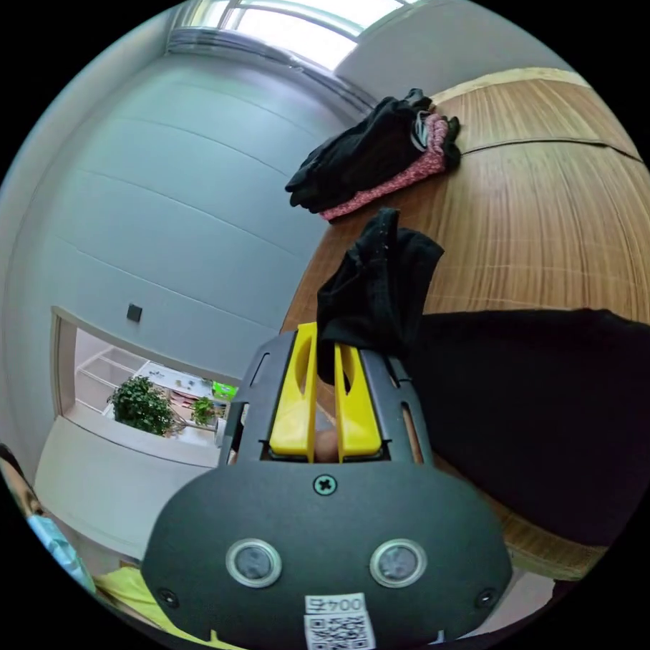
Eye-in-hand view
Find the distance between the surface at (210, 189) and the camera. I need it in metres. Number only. 0.986
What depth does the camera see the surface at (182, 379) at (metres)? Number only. 3.322
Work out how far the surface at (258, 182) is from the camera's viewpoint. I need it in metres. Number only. 1.121
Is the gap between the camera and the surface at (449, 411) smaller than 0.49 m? yes
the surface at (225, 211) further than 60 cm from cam yes
